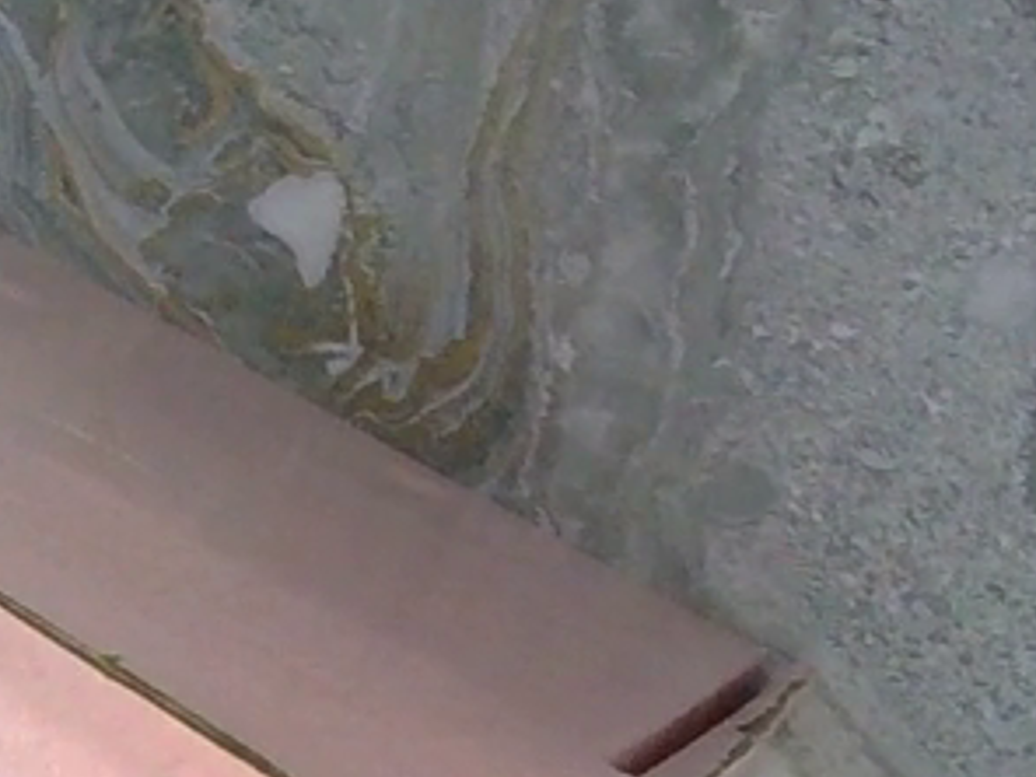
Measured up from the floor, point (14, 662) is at 13.1 cm.
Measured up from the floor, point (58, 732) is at 12.9 cm.
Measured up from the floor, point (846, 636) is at 0.0 cm.
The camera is 23.7 cm above the floor.
